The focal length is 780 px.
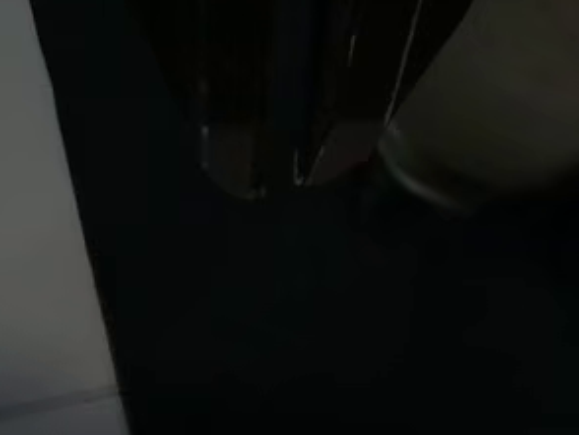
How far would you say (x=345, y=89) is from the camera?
0.267 ft

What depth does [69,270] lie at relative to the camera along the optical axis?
609 millimetres

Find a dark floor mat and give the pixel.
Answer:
(408,317)

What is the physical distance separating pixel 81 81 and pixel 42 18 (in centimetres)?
6.1

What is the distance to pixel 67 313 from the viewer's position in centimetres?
60.7

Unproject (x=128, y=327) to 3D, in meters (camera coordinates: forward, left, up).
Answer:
(0.603, 0.127, -0.087)

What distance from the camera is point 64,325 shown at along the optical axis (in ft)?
1.99

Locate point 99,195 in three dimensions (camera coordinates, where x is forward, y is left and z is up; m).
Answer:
(0.607, 0.150, 0.017)

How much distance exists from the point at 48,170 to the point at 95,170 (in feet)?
0.13

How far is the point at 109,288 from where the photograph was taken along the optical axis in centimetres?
60.4

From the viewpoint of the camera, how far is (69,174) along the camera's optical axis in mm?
609

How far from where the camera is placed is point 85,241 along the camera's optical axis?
60.6 centimetres

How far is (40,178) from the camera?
0.61m
